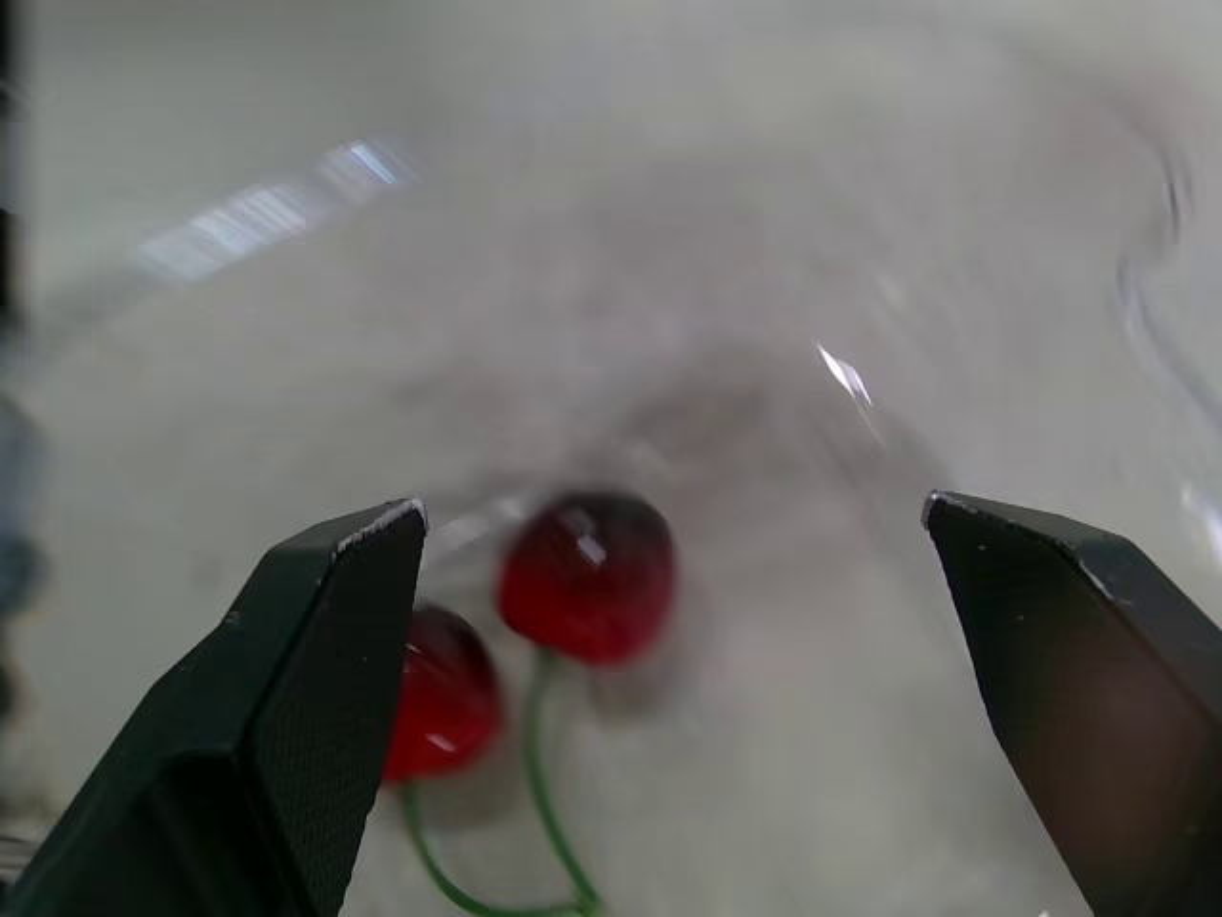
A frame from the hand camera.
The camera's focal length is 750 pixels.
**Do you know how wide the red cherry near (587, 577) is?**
2.7 cm.

